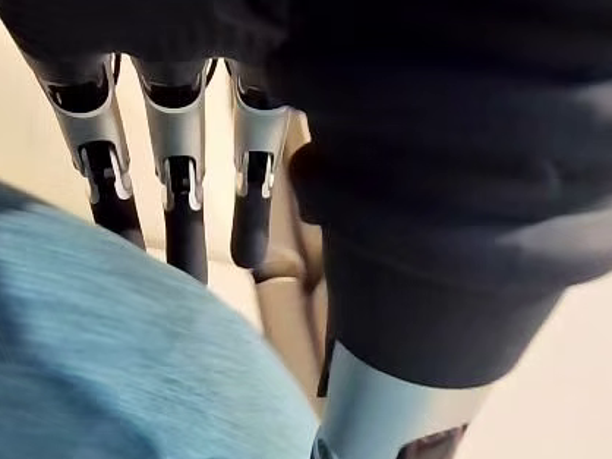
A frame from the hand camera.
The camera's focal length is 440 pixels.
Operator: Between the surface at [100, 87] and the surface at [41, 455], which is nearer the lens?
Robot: The surface at [41, 455] is closer.
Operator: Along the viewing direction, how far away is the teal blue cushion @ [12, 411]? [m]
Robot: It's about 0.090 m away.
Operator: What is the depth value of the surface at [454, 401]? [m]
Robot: It's about 0.078 m away.
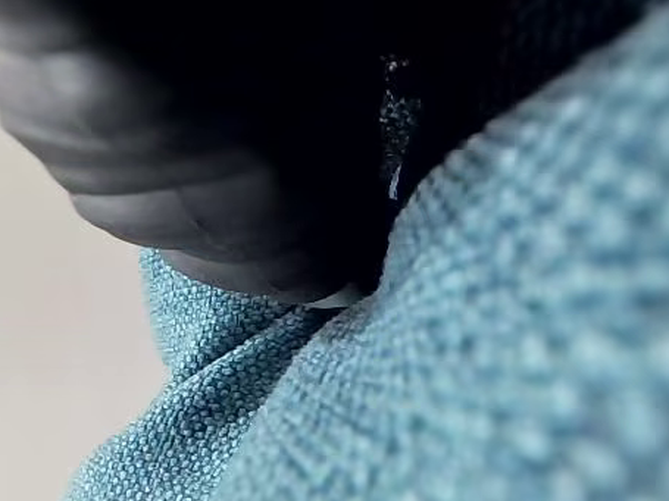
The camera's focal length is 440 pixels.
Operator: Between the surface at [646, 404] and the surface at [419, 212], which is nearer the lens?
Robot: The surface at [646, 404] is closer.
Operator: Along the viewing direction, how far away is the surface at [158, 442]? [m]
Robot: It's about 0.080 m away.
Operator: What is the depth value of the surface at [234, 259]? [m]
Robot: It's about 0.070 m away.
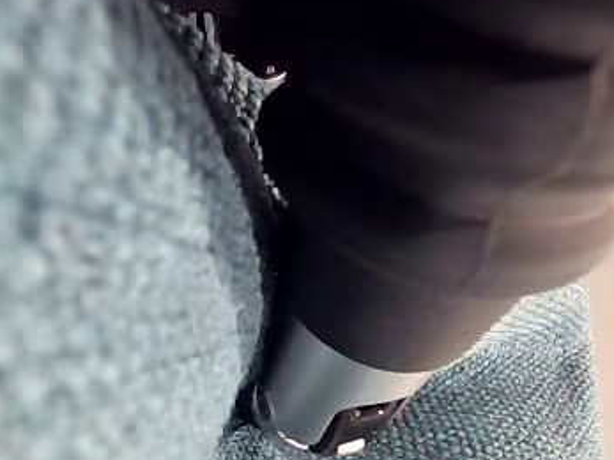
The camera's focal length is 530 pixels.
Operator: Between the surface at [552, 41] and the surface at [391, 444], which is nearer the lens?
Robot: The surface at [552, 41] is closer.
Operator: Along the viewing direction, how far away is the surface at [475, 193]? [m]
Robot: It's about 0.064 m away.
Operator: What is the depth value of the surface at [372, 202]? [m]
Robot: It's about 0.067 m away.
